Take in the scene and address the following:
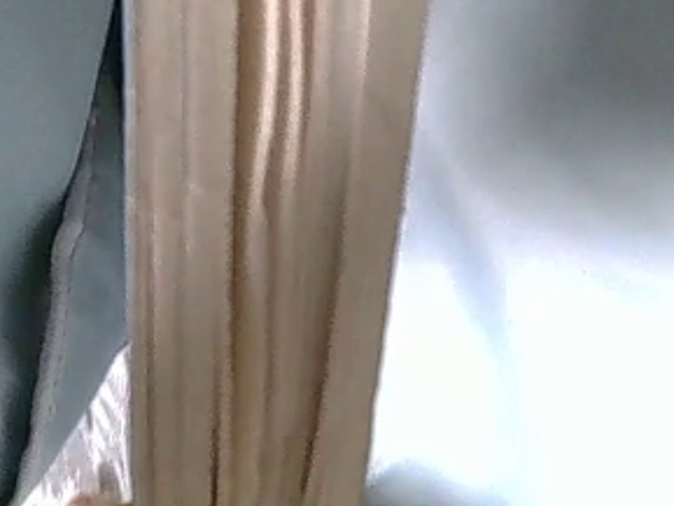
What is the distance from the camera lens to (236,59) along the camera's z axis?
50mm

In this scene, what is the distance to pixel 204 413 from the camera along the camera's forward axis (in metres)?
0.06

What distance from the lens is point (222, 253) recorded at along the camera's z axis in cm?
5.2

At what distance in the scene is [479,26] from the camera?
0.19 m

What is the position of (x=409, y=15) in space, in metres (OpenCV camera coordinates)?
(0.004, -0.013, 0.051)

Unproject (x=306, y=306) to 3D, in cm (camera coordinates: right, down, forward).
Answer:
(-0.2, 0.3, 5.5)

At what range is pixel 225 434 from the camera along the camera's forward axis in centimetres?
5.7

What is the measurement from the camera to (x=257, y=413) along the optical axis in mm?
57

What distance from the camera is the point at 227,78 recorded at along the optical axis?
1.94 inches

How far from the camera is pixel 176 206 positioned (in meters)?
0.05

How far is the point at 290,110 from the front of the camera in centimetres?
5.0
